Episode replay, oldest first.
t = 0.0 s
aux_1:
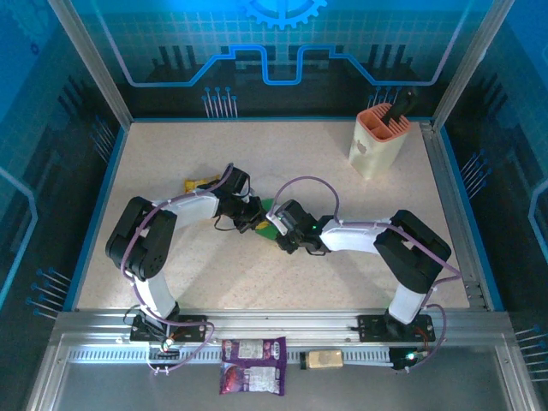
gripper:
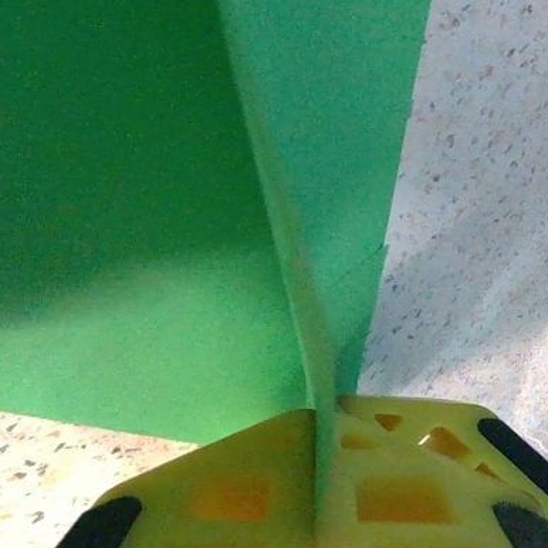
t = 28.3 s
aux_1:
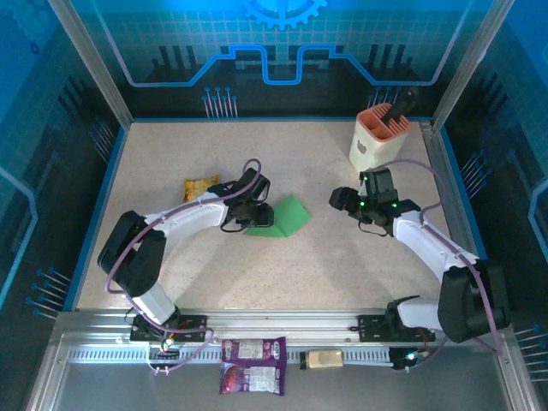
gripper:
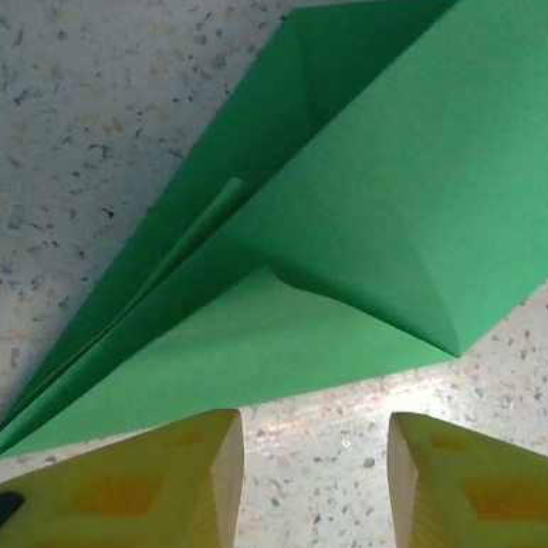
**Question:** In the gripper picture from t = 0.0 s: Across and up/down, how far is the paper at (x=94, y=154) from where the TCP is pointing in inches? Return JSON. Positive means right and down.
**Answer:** {"right_in": -1, "down_in": -2}

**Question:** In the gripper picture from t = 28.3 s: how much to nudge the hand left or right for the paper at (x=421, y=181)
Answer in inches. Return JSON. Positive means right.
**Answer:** {"right_in": 1}

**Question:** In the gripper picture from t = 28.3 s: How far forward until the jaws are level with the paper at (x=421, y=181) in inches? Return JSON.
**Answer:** {"estimate_in": 2}

